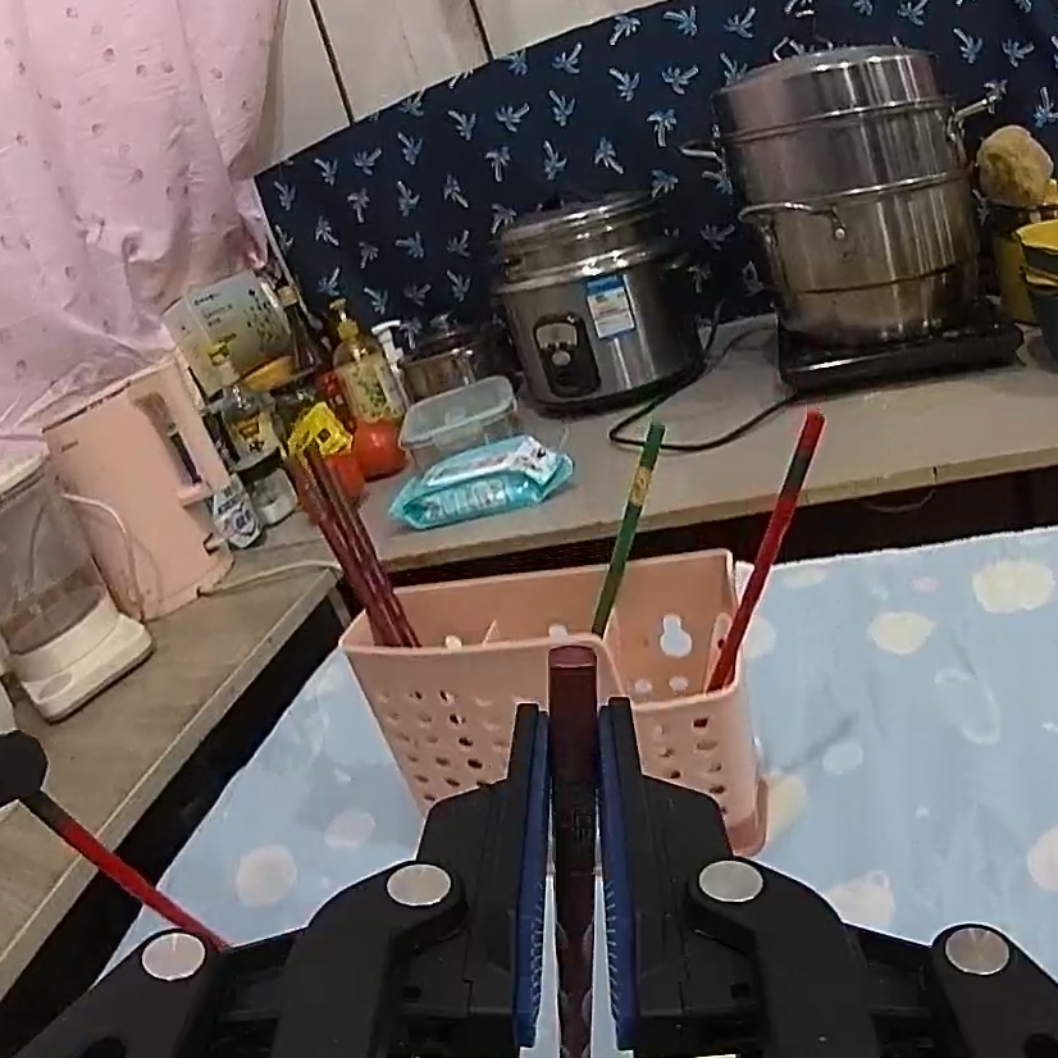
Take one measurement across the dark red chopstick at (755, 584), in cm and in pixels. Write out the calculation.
Real size ≈ 13.4 cm
Opposite edges: (716, 690), (820, 411)
Apparent size = sqrt((820 - 716)^2 + (690 - 411)^2) = 298 px
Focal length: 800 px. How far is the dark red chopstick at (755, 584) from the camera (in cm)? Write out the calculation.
Depth = focal length * real size / apparent size = 800 * 13.4 / 298 = 36.0 cm
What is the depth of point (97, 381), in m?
0.926
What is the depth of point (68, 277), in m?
0.872
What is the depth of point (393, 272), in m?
1.310
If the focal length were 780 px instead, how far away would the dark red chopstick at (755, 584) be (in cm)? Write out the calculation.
Depth = focal length * real size / apparent size = 780 * 13.4 / 298 = 35.1 cm
